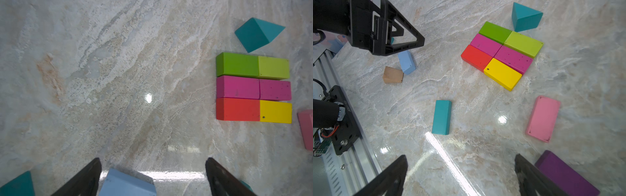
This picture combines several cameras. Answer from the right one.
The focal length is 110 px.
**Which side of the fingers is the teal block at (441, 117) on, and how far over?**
left 4.1 centimeters

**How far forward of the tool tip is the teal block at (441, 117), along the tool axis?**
10.9 centimeters

